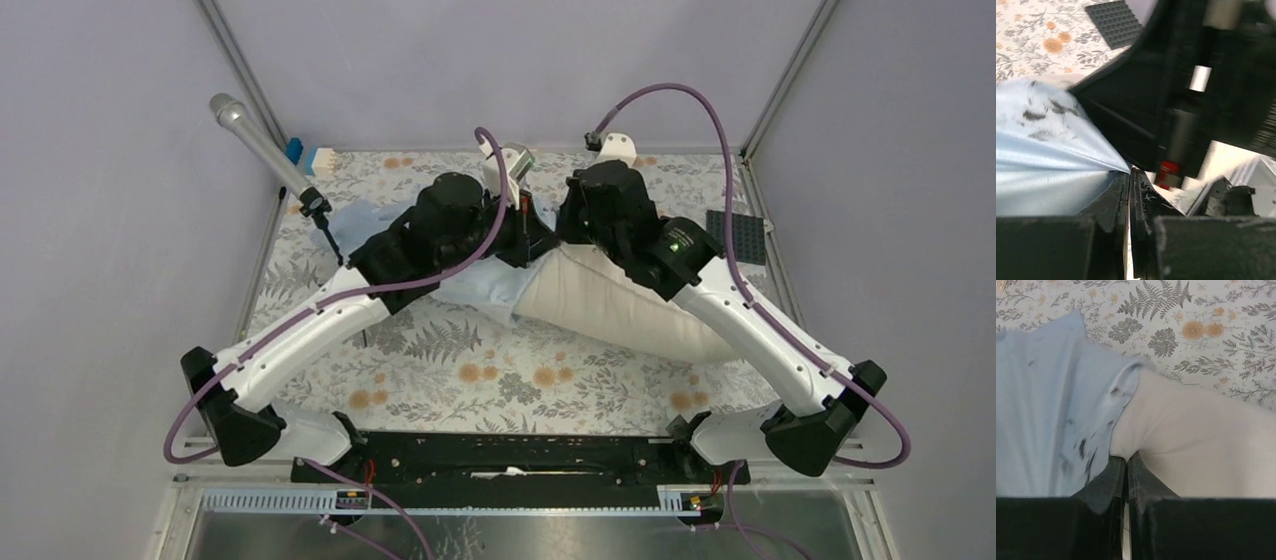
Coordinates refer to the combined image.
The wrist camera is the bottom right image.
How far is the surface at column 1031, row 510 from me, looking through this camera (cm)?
About 3.3 centimeters.
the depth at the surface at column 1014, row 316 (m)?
About 0.628 meters.
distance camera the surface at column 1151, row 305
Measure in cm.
About 52.5 centimeters.
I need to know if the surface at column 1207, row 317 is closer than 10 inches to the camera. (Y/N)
N.
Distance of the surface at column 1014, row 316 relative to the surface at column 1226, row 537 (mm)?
About 731 millimeters.
